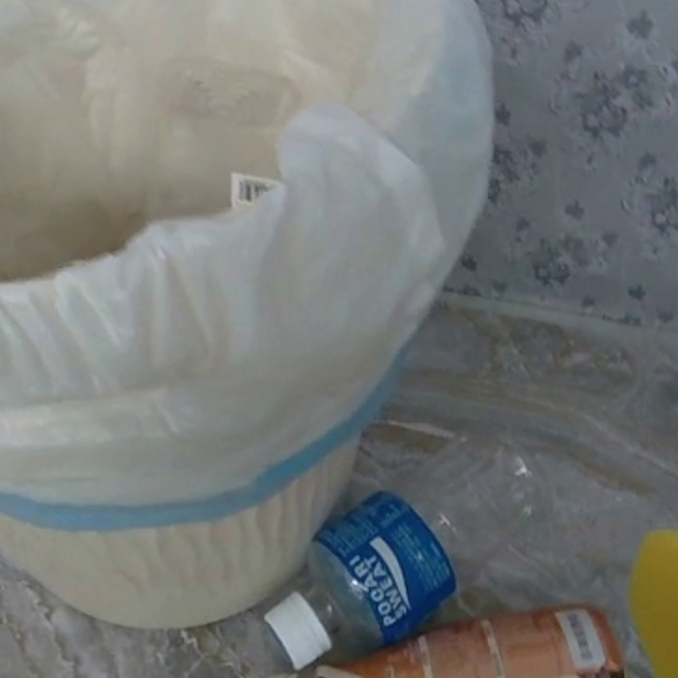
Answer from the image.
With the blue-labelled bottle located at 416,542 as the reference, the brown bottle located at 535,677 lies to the right in the picture.
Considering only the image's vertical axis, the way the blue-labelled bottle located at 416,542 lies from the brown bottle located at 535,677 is up.
